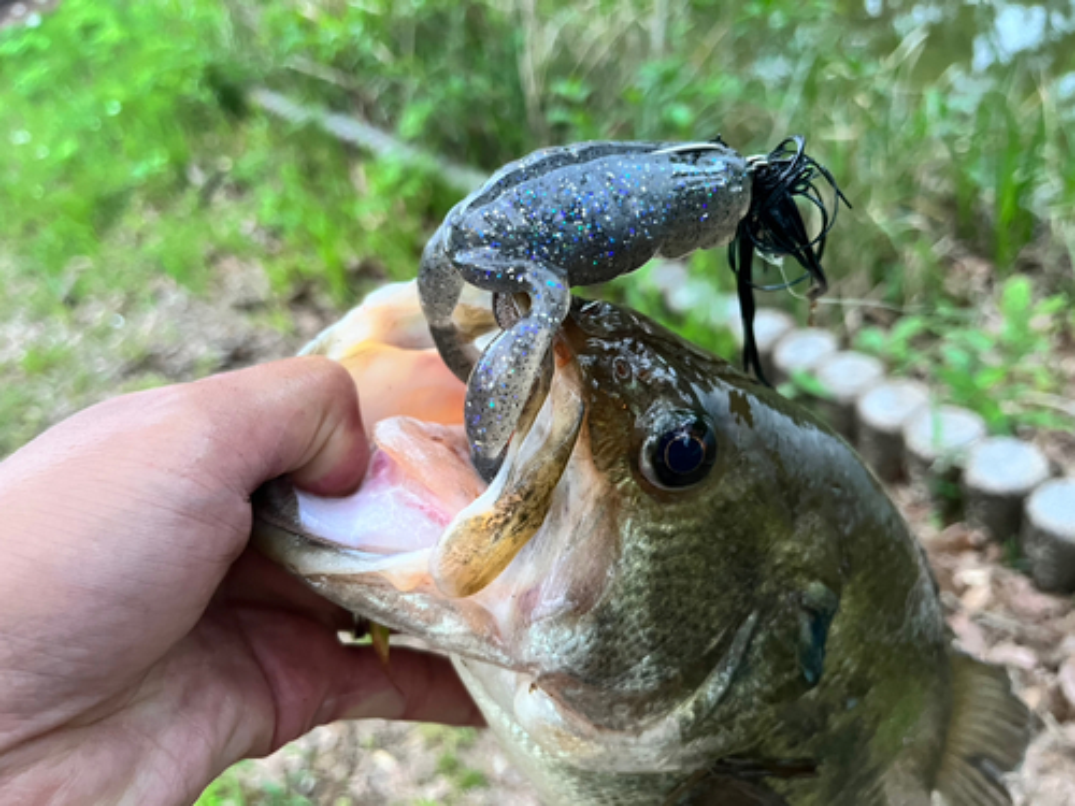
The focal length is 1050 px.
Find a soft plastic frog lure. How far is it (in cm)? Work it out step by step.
Pixel: (605, 243)
Opposite edges: (433, 325), (815, 162)
Apparent size = √((815 − 433)² + (325 − 162)²) = 415 px
Actual size ≈ 7.2 cm
Depth = focal length × actual size / apparent size = 1050 × 7.2 / 415 = 18.2 cm
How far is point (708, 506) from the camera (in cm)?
21.7
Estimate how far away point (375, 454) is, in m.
0.230
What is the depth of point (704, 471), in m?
0.215
